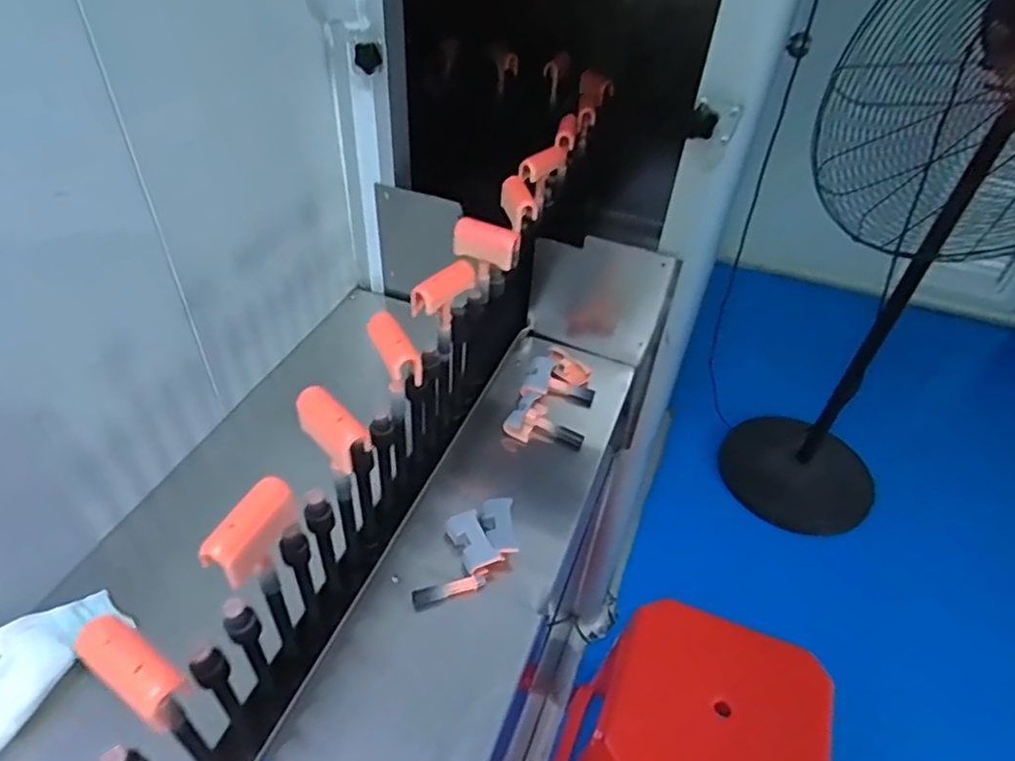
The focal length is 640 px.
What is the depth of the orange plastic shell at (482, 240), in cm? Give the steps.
Edges: (453, 232), (518, 254)
Real span ≈ 8.2 cm
Apparent span = sqrt((518 - 453)^2 + (254 - 232)^2) = 69 px
Distance from the camera = focal length * real span / apparent span = 640 * 8.2 / 69 = 76.1 cm
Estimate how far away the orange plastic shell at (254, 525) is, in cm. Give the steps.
Edges: (284, 480), (205, 566)
Real span ≈ 8.6 cm
Apparent span = sqrt((284 - 205)^2 + (566 - 480)^2) = 117 px
Distance from the camera = focal length * real span / apparent span = 640 * 8.6 / 117 = 47.0 cm
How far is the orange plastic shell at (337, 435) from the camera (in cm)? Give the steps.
Edges: (307, 387), (369, 450)
Real span ≈ 7.6 cm
Apparent span = sqrt((369 - 307)^2 + (450 - 387)^2) = 88 px
Distance from the camera = focal length * real span / apparent span = 640 * 7.6 / 88 = 55.3 cm
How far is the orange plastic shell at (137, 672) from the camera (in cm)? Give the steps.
Edges: (78, 632), (177, 724)
Real span ≈ 8.3 cm
Apparent span = sqrt((177 - 78)^2 + (724 - 632)^2) = 135 px
Distance from the camera = focal length * real span / apparent span = 640 * 8.3 / 135 = 39.3 cm
